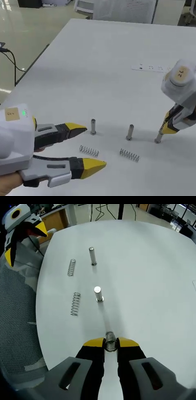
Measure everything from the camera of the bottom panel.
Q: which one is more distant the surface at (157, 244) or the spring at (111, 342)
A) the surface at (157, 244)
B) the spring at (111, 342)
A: A
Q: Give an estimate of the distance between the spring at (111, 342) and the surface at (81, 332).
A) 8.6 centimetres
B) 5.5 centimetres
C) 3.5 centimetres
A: A
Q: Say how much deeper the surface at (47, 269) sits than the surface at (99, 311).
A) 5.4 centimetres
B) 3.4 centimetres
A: A
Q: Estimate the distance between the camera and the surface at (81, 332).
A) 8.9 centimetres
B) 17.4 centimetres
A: B
